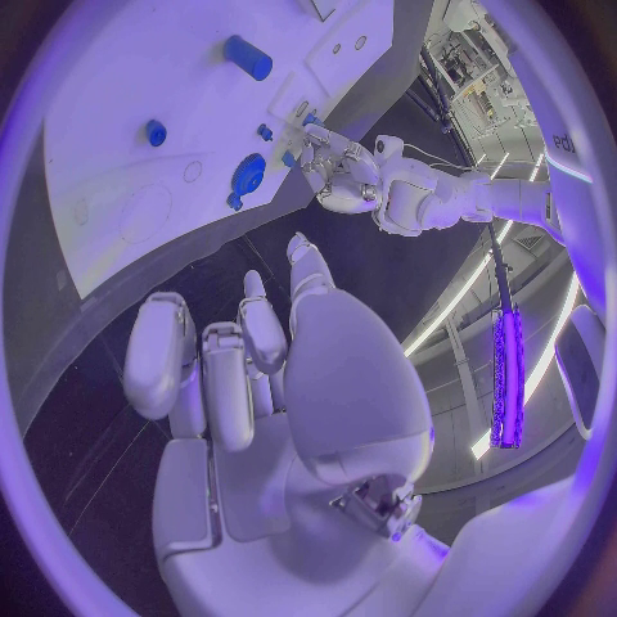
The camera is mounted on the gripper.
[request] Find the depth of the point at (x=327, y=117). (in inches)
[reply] 10.3
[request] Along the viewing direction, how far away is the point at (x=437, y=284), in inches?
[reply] 42.1
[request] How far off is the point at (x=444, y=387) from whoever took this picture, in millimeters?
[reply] 1987
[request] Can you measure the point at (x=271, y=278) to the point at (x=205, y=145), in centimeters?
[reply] 79.6
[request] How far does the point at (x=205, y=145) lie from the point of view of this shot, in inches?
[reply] 4.9
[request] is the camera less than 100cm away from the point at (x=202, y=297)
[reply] Yes
